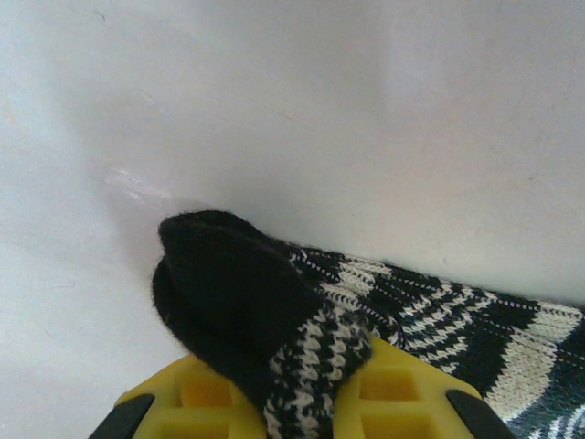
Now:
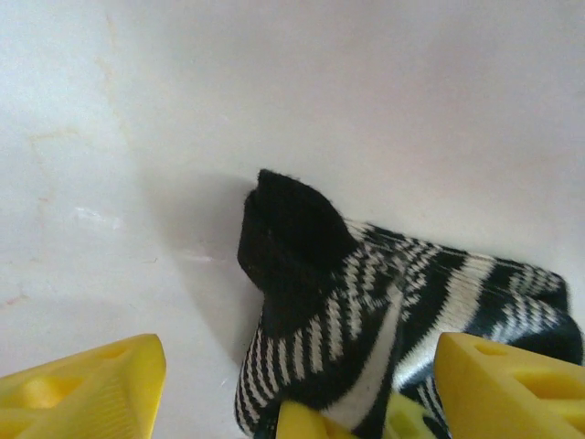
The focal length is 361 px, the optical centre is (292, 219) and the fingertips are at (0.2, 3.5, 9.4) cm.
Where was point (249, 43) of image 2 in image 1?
out of view
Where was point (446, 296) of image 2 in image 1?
[502, 368]
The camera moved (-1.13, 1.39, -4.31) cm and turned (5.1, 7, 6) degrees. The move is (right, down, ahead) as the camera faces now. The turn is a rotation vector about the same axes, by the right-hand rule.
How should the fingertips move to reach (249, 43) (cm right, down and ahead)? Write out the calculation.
Match in image 1: out of view, so can't triangulate
Estimated depth ≈ 10.0 cm
Right of the camera = (x - centre x) * depth / focal length = (249 - 292) * 10.0 / 361 = -1.2 cm
Down from the camera = (y - centre y) * depth / focal length = (43 - 219) * 10.0 / 361 = -4.9 cm
Offset = (right, down, depth) - fingertips = (-1.2, -4.9, 10.0) - (0.2, 3.5, 9.4) = (-1.4, -8.4, 0.6) cm
Is that point where the fingertips would close? no
